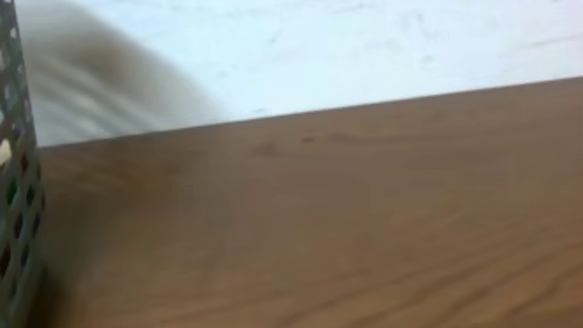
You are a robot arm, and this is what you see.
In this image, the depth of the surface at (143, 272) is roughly 40.0 cm.
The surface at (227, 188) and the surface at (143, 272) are 12.8 cm apart.
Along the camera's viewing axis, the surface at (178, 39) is 59.1 cm out.
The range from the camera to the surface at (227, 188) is 50.4 cm.
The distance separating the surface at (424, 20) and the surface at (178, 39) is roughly 26.8 cm.
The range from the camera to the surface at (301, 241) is 42.8 cm.
